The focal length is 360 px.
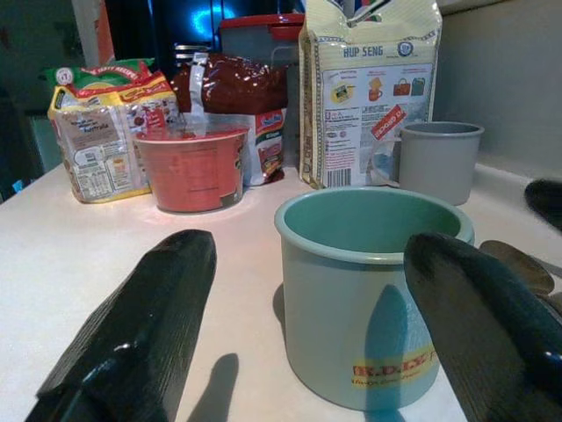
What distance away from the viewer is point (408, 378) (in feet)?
0.491

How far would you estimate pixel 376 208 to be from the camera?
0.643ft

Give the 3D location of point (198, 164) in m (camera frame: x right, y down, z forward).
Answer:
(-0.089, -0.043, 0.370)

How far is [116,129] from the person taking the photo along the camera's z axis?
1.398 feet

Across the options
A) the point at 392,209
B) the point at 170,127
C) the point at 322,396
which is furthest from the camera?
the point at 170,127

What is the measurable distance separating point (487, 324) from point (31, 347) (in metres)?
0.236

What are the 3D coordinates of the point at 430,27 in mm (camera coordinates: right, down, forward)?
(166, -201, 398)

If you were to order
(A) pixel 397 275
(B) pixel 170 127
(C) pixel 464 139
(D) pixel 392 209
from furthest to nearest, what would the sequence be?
(B) pixel 170 127
(C) pixel 464 139
(D) pixel 392 209
(A) pixel 397 275

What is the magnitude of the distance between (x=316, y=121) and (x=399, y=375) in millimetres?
326

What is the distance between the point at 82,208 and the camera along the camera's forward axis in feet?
1.402

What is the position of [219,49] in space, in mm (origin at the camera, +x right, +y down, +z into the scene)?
(-103, -250, 565)

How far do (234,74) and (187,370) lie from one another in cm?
43.3

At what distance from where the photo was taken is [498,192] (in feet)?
1.255

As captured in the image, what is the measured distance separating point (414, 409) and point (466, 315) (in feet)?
0.370

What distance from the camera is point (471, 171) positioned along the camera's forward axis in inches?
15.26

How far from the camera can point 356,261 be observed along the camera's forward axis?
0.126 metres

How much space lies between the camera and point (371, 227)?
0.648 feet

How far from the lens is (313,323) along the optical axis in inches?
5.97

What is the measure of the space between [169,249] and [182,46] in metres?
0.548

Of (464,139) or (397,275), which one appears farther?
(464,139)

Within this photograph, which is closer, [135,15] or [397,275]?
[397,275]

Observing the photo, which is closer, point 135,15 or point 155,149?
point 155,149

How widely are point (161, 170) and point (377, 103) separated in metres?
0.256
